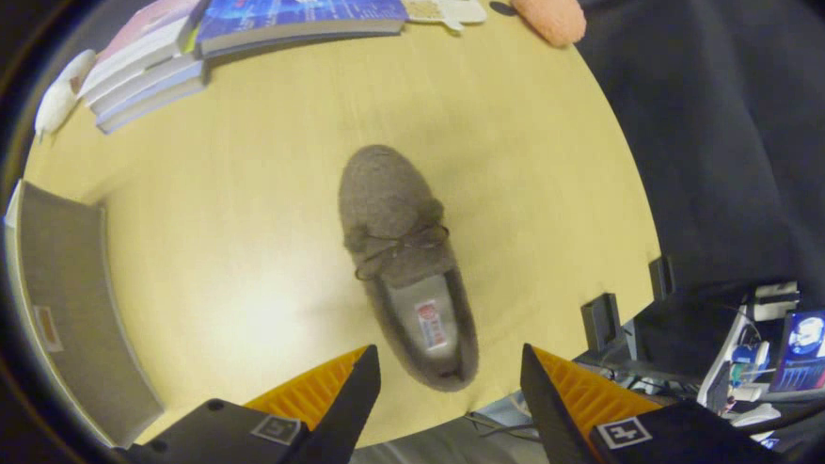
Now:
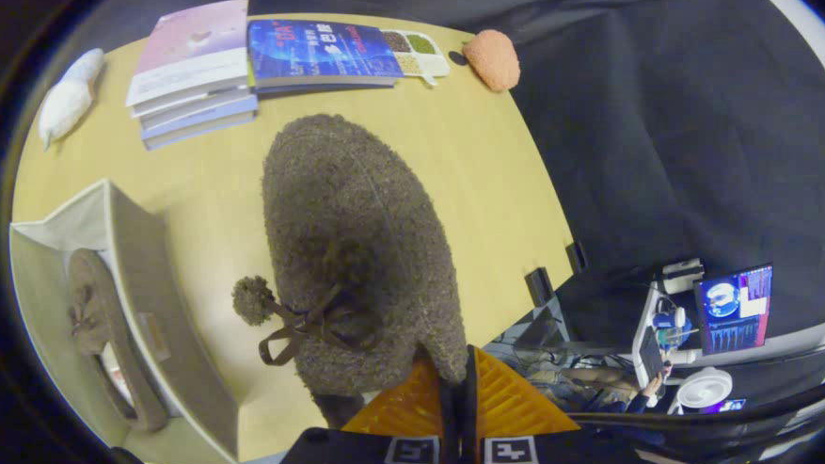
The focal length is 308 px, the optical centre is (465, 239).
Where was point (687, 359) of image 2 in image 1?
[751, 396]
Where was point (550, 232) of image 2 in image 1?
[630, 241]
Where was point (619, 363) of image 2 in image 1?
[684, 395]
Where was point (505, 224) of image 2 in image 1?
[561, 226]
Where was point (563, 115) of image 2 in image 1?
[651, 91]
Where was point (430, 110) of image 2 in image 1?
[454, 61]
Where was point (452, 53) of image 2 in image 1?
[494, 3]
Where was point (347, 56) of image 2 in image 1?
[325, 2]
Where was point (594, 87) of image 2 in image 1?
[685, 57]
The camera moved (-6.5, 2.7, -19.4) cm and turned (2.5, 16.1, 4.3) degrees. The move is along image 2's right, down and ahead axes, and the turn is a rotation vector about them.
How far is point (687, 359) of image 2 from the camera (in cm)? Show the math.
Match in image 1: (751, 396)
Lens distortion: too large to triangulate
Depth ≈ 106.5 cm
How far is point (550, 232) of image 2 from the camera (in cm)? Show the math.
Match in image 1: (630, 241)
Lens distortion: too large to triangulate
Depth ≈ 67.9 cm
